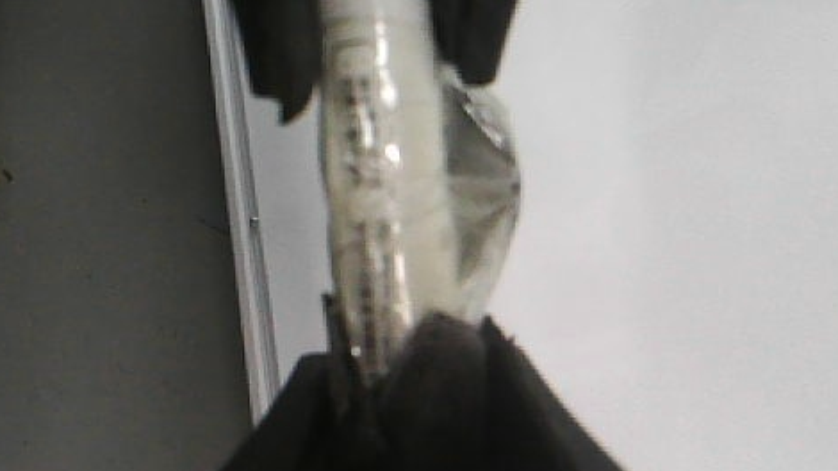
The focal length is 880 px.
[request] Is the glossy pale grey whiteboard located at (x=739, y=74) on the left or right of the gripper as seen in the photo?
[reply] Right
[request] how far forward along the tool axis is the glossy pale grey whiteboard located at (x=739, y=74) relative to the finger tips
[reply] 20.2 cm
